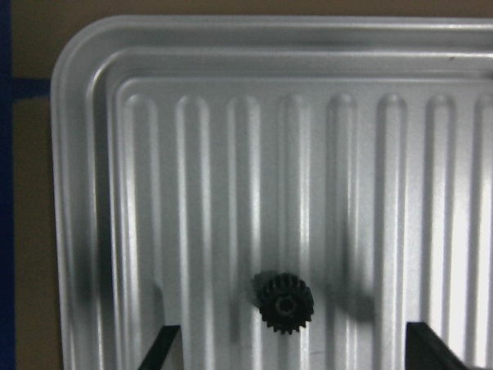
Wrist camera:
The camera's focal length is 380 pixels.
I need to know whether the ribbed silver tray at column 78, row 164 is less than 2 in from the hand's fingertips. no
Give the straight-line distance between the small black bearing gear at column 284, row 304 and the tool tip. 18 mm in a straight line.
